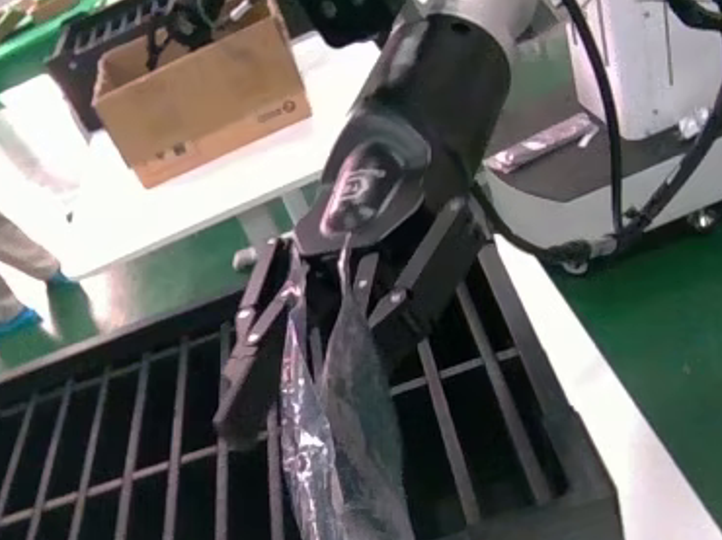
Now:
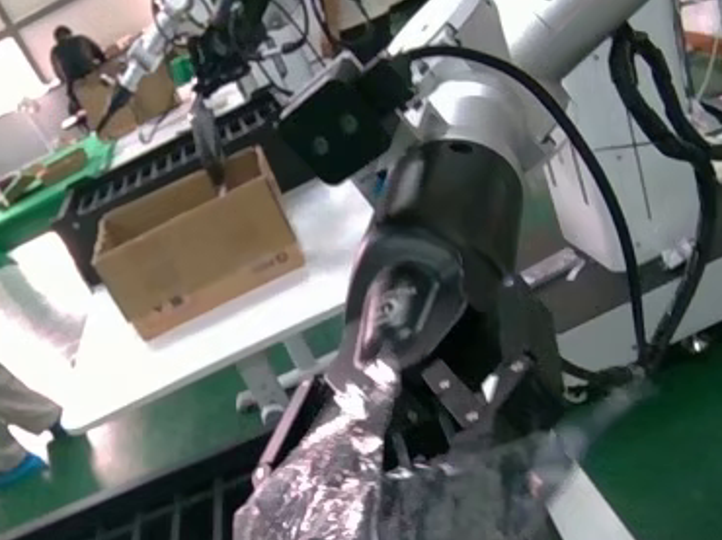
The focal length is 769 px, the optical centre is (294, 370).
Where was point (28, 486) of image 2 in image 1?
[25, 335]
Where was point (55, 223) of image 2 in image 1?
[50, 63]
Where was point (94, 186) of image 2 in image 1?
[91, 23]
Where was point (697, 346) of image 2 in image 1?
[703, 221]
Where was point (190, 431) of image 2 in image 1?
[189, 282]
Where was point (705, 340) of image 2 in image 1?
[711, 215]
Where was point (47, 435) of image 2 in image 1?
[44, 285]
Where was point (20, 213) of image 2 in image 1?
[11, 52]
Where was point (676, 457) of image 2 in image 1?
[668, 331]
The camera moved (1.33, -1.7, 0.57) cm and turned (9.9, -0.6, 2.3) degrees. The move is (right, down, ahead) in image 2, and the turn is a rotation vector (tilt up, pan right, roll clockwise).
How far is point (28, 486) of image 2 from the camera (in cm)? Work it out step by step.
In image 1: (25, 335)
Lens distortion: small
With the camera's turn undone = (25, 335) rotated by (-9.9, 0.6, -2.3) degrees = (33, 479)
Shift in y = 479 - 486 = -7 px, too small to triangulate
Depth by eye: about 265.8 cm
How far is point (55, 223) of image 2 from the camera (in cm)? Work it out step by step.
In image 1: (50, 63)
Lens distortion: small
With the camera's turn undone = (50, 63) rotated by (-9.9, 0.6, -2.3) degrees = (62, 218)
Shift in x = 62 - 55 = 7 px, too small to triangulate
Depth by eye: about 158.8 cm
